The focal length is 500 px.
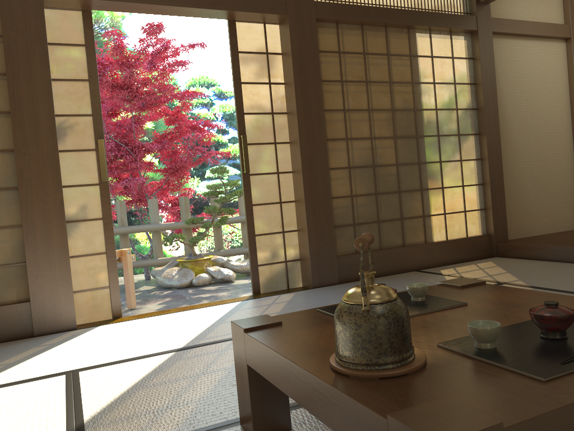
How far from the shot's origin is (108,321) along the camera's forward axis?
139 inches

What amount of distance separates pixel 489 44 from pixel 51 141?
13.4 feet

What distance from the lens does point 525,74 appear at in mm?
5215

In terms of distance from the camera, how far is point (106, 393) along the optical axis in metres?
2.06

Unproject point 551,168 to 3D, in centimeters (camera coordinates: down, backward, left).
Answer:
(-50, -536, -286)

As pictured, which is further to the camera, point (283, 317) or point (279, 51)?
point (279, 51)

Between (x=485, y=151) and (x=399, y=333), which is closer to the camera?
(x=399, y=333)

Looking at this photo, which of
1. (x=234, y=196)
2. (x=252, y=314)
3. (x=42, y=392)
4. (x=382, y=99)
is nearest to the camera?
(x=42, y=392)

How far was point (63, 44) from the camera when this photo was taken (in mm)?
3510

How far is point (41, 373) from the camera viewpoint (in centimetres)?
242

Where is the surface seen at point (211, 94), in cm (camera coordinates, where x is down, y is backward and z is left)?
(-250, -1026, 156)

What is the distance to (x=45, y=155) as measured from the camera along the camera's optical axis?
328cm

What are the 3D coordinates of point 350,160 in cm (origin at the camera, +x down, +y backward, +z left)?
(-48, -434, -55)

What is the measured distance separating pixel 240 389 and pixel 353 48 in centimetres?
351

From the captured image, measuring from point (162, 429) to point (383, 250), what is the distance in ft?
10.0

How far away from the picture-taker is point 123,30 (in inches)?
380

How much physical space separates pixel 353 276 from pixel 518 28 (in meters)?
3.13

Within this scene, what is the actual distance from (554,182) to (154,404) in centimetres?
498

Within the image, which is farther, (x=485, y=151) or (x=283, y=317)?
(x=485, y=151)

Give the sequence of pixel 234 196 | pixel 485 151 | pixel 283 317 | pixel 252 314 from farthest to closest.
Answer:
pixel 234 196
pixel 485 151
pixel 252 314
pixel 283 317

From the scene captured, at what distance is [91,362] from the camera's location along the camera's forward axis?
2.52 m

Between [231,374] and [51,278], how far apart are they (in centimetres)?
175

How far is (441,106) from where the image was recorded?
4772 mm
